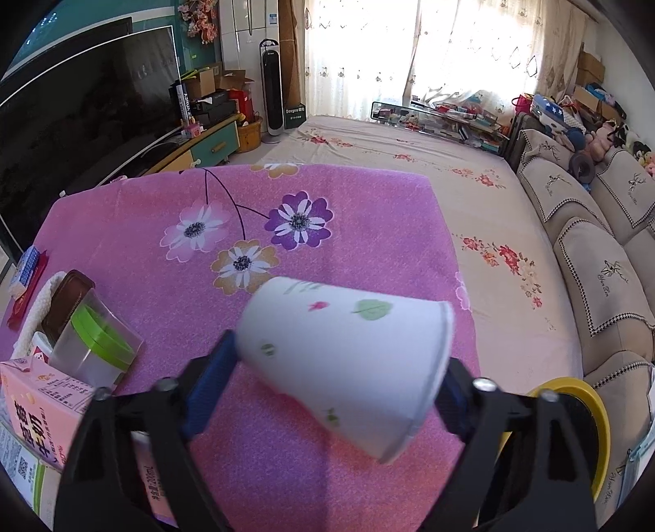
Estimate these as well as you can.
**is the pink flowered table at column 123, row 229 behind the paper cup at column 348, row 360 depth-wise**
yes

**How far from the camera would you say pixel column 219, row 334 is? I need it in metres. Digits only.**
0.150

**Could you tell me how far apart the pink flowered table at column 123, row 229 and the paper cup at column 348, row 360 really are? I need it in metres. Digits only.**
0.277

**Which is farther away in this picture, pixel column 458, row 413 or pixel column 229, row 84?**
pixel column 229, row 84

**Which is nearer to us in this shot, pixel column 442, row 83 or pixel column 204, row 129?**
pixel column 204, row 129

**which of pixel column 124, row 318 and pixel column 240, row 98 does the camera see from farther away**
pixel column 240, row 98

